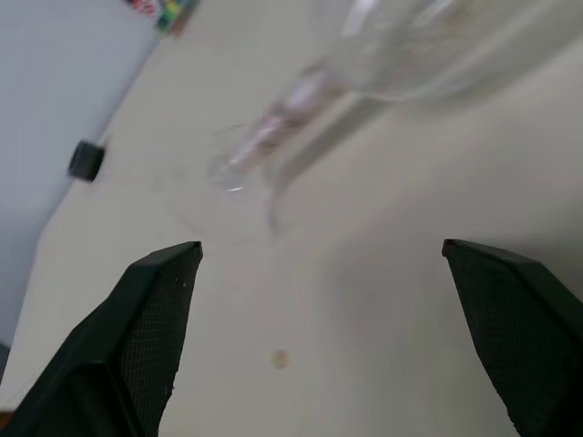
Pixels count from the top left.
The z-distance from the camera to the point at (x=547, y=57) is 11 cm.
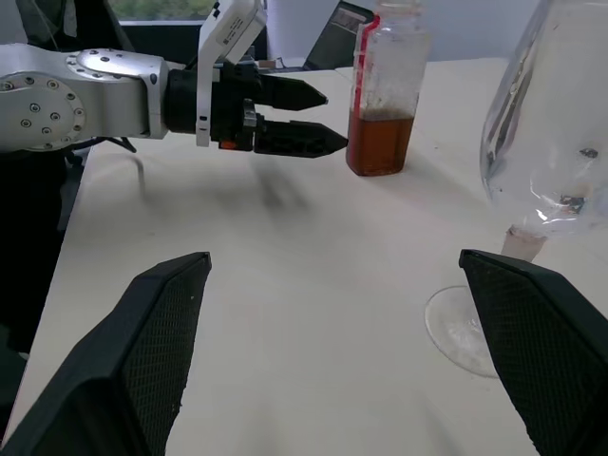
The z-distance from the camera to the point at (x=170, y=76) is 30 cm.
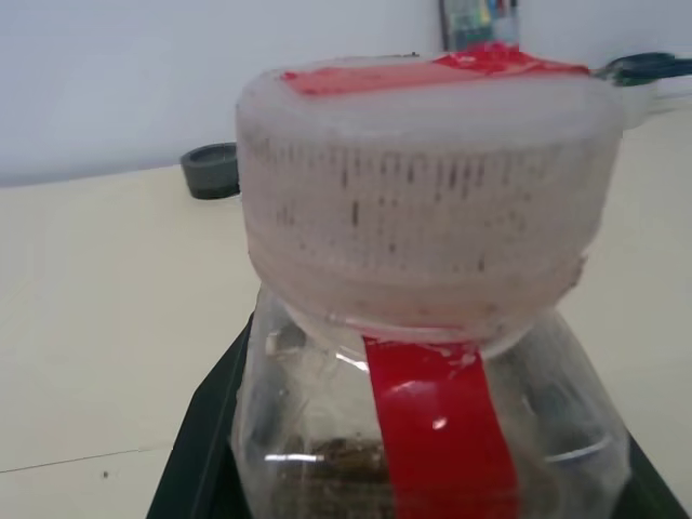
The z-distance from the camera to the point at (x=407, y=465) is 9 cm.
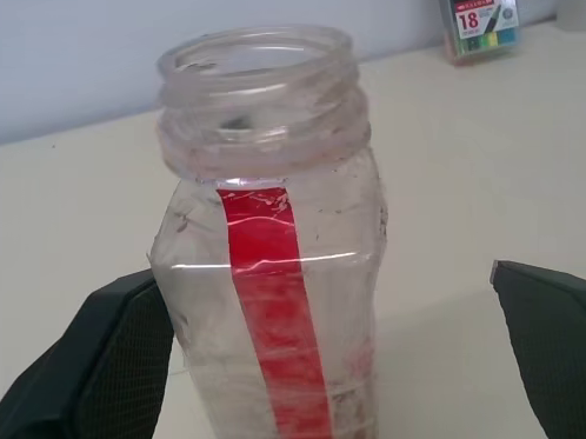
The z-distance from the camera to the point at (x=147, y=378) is 8 cm.
